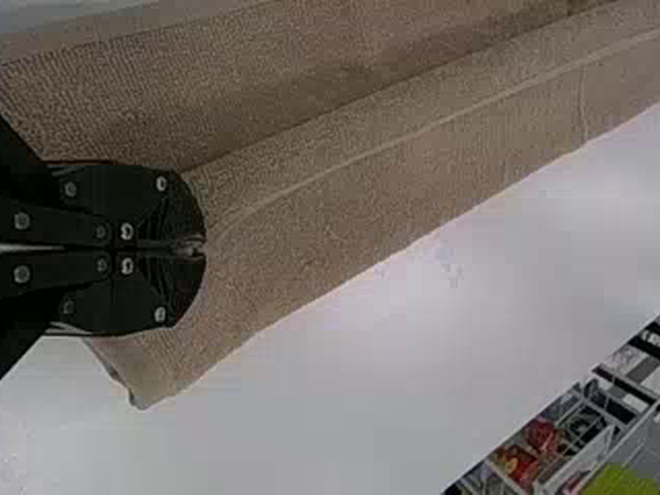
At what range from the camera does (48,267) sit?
12.8 centimetres

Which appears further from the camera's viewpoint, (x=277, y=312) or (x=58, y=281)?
(x=277, y=312)

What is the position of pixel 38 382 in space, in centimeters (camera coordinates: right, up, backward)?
(-14.0, -6.5, -22.2)

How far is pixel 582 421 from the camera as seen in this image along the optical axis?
1994 mm

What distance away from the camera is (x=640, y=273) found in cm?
59.4

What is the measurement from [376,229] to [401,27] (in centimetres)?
11.5

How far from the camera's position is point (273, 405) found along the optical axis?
12.24 inches

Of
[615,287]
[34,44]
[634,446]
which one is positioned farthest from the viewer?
[634,446]

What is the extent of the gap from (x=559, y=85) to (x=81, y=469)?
0.357 meters

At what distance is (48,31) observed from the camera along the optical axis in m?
0.173

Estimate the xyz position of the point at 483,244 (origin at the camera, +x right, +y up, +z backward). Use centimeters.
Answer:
(13.1, 0.3, -37.3)

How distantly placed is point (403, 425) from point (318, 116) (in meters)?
0.298

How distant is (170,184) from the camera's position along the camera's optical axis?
0.566 ft

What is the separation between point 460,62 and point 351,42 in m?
0.064

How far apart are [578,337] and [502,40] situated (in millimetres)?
419

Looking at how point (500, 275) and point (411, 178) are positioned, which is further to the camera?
point (500, 275)

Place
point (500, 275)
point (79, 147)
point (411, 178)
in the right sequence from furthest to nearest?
1. point (500, 275)
2. point (411, 178)
3. point (79, 147)

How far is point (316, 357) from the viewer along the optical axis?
0.316 metres

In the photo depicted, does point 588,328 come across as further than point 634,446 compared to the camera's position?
No

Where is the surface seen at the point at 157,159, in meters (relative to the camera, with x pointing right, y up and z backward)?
(-0.080, 0.041, -0.212)

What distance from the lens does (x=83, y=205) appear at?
144 millimetres

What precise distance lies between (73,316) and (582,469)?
235.1 cm

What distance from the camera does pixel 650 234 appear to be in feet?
1.851
